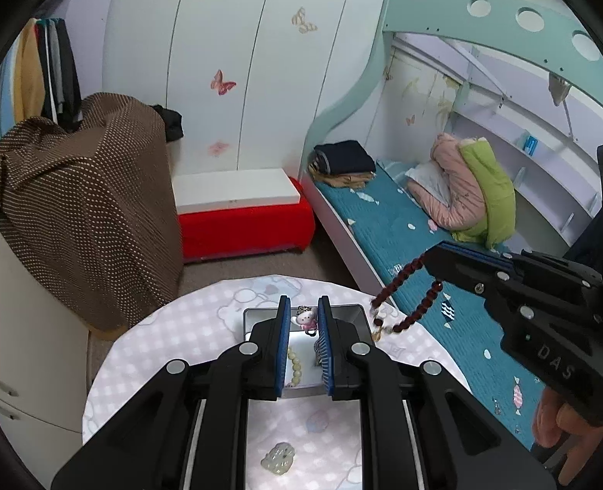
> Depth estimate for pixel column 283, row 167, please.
135.0 cm
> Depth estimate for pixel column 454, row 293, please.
79.5 cm
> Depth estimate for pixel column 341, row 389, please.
6.6 cm
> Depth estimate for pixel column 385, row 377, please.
6.3 cm
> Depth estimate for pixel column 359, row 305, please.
28.1 cm
